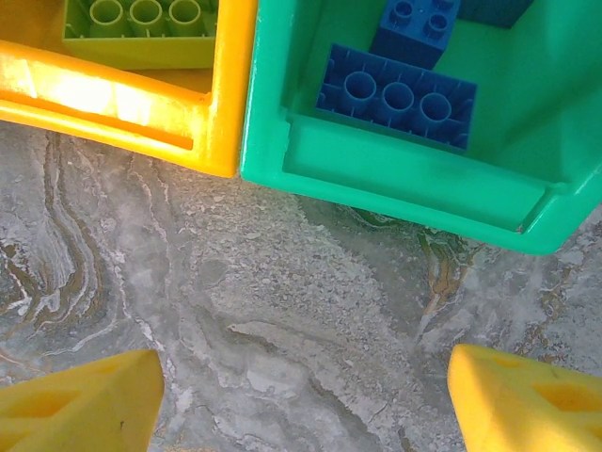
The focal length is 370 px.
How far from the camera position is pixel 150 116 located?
126 mm

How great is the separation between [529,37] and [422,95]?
64mm

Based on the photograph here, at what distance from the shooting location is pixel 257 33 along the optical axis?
0.102 m

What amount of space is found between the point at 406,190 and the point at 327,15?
4.22 inches

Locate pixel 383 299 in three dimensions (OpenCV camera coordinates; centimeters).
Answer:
(3.5, 3.2, 15.8)

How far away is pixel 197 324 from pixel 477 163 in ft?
0.406

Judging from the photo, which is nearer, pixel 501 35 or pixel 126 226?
pixel 126 226

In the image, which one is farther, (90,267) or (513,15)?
(513,15)

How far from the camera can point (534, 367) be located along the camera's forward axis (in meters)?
0.076

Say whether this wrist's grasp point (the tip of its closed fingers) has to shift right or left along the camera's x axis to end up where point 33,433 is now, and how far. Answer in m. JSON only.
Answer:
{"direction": "left", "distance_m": 0.043}

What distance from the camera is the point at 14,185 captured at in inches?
6.32

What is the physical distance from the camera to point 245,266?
0.519ft

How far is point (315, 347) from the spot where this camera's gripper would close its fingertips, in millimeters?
61

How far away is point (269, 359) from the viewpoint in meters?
0.151

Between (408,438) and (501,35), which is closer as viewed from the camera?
(408,438)

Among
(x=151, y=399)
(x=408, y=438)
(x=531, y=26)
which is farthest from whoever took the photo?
(x=531, y=26)

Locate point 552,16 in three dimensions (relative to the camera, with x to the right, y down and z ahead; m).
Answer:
(0.106, -0.089, 0.154)

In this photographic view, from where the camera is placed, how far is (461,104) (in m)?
0.155

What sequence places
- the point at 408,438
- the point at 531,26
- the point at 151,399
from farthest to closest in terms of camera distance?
the point at 531,26 > the point at 408,438 > the point at 151,399

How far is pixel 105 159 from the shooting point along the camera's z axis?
0.165 metres

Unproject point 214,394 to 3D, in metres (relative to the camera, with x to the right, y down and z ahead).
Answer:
(-0.035, 0.067, 0.147)

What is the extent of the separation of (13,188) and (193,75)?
0.308ft

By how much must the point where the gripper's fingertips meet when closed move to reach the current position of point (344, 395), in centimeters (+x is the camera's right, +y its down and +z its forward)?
(1.6, 3.4, 5.6)

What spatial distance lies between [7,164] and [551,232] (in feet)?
0.735

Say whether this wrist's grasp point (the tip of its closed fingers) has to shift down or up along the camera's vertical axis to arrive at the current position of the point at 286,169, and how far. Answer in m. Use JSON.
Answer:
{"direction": "up", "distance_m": 0.055}

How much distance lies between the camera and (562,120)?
0.133 m

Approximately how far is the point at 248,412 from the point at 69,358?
0.249ft
